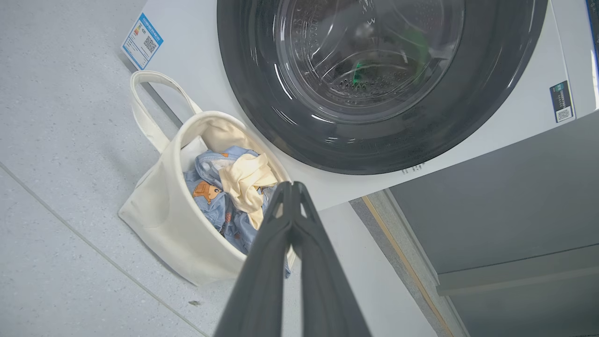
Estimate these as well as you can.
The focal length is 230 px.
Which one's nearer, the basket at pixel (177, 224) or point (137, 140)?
The basket at pixel (177, 224).
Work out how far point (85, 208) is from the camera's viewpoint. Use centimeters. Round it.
38 centimeters.
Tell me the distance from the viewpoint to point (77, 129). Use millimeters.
418 millimeters.
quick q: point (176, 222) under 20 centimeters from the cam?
No.
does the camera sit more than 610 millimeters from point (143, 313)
No.
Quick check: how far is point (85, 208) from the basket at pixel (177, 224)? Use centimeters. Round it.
18 centimeters.
